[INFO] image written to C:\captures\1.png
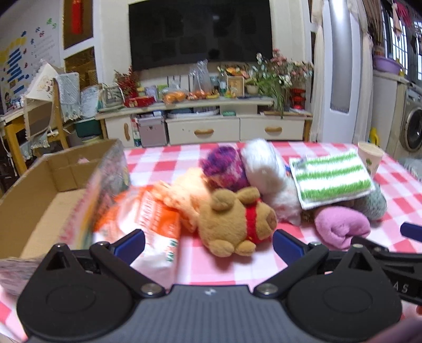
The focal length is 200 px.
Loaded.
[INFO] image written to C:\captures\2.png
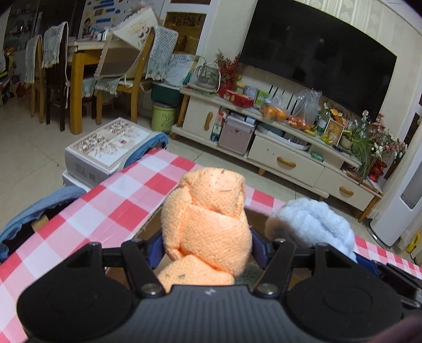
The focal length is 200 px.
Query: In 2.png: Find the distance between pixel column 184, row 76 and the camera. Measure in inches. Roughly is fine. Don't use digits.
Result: fifty-six inches
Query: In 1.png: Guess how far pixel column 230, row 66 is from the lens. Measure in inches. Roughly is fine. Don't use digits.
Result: fifty-six inches
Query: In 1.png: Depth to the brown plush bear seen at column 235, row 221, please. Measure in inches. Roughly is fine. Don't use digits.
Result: nine inches
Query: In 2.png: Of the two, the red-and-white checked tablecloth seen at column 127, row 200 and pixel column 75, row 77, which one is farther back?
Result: pixel column 75, row 77
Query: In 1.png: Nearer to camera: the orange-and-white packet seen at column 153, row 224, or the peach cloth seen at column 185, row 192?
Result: the orange-and-white packet
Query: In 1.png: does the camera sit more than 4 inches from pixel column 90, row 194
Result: yes
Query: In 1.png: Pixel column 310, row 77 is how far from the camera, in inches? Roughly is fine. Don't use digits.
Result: fifty-one inches
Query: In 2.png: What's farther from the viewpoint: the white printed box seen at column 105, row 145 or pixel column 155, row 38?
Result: pixel column 155, row 38
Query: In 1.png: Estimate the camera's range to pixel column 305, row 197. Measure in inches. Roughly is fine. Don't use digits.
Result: ten inches
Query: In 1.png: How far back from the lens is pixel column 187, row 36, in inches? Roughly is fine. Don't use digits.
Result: forty-nine inches
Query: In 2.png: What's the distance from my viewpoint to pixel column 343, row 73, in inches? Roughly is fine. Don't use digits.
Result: forty inches
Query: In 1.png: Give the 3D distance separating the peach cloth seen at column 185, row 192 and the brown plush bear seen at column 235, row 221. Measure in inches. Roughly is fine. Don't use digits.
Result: three inches
